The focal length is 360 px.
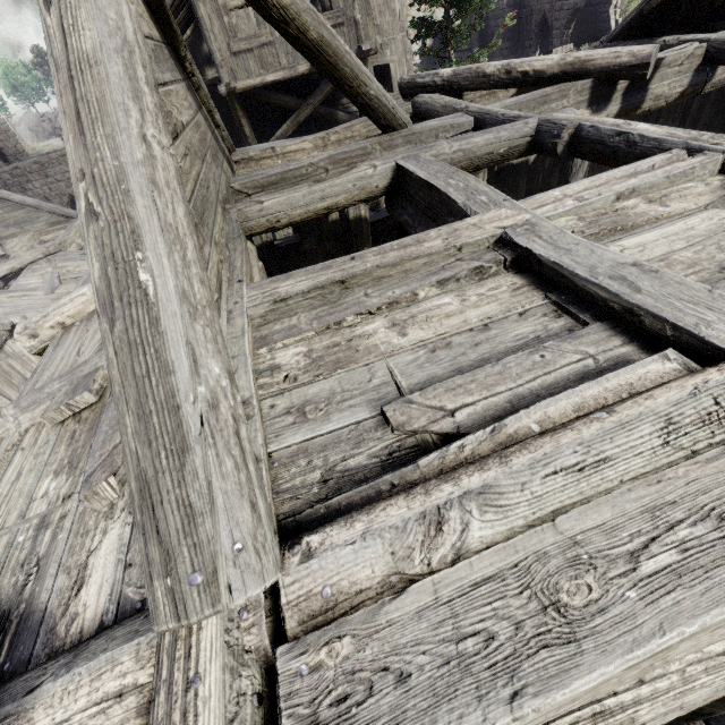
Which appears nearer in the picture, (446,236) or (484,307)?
(484,307)

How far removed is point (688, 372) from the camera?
1603 millimetres

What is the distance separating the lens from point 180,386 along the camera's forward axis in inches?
50.6

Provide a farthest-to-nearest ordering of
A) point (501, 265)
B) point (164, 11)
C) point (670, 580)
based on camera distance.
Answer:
point (164, 11) > point (501, 265) > point (670, 580)

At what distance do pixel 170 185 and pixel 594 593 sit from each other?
2.21 m

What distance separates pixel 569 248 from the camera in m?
2.52

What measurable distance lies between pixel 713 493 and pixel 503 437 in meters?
0.68

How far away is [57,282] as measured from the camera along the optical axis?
12.8 meters

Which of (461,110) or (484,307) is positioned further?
(461,110)

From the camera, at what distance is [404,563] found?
1246 millimetres

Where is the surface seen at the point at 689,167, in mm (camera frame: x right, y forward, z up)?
(2691, 2984, 1609)

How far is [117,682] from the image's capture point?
123cm

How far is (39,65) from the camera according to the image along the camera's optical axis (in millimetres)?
76312

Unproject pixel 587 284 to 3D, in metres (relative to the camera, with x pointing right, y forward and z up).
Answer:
(1.38, 2.22, 0.47)

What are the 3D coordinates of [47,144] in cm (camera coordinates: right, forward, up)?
(-5167, 5938, 3572)

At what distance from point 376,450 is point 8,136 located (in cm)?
3685

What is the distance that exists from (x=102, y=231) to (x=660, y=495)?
2269 millimetres

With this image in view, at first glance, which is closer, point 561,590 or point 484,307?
point 561,590

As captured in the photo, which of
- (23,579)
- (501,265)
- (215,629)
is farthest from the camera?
(501,265)

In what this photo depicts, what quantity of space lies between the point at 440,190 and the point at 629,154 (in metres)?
2.03

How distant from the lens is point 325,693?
1.04m

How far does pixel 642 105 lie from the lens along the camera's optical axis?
22.0 ft

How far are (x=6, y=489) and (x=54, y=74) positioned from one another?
2.54 meters
